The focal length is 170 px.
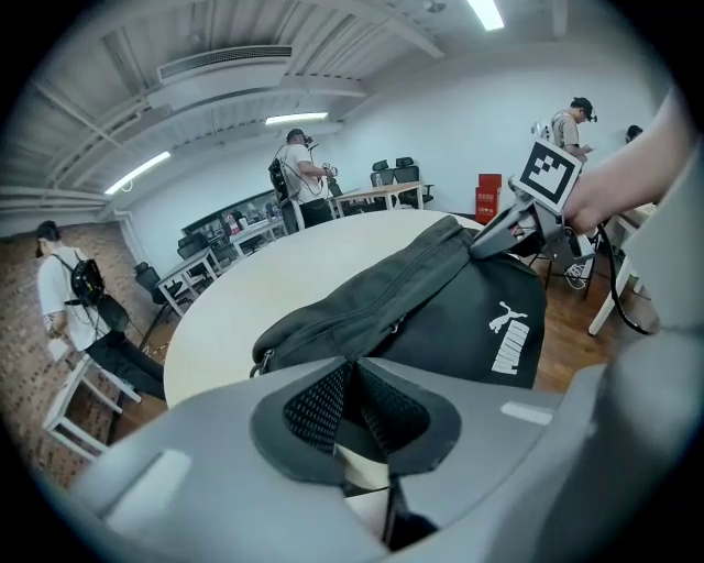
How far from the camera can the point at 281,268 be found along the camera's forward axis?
1.664 ft

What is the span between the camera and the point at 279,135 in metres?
2.853

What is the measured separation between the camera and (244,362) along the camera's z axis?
0.223m

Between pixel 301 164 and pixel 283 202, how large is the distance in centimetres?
42.5

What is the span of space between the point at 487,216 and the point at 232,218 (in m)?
3.622

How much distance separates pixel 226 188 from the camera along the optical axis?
3.035 meters

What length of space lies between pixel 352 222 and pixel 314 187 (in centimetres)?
97.8

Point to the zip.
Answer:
(369, 306)

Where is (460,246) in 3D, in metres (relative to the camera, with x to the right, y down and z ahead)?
(0.167, -0.048, 0.231)

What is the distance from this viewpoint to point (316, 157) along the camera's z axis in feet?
12.351

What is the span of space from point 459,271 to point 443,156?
324.3 centimetres

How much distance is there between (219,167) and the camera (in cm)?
272.8

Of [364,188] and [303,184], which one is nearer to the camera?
[303,184]

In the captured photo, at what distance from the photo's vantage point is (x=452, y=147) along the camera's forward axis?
6.783 ft

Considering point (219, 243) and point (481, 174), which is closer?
point (481, 174)

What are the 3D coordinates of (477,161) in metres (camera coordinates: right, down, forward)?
(1.954, -1.829, 1.905)

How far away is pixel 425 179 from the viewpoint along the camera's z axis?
2782 millimetres

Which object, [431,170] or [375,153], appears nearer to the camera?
[431,170]
